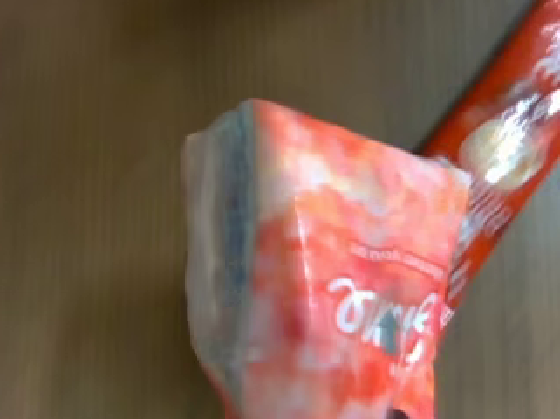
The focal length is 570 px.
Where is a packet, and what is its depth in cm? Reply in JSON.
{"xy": [327, 213], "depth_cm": 8.3}
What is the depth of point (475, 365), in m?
0.143
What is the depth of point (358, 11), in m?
0.166
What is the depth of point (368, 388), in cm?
8.2
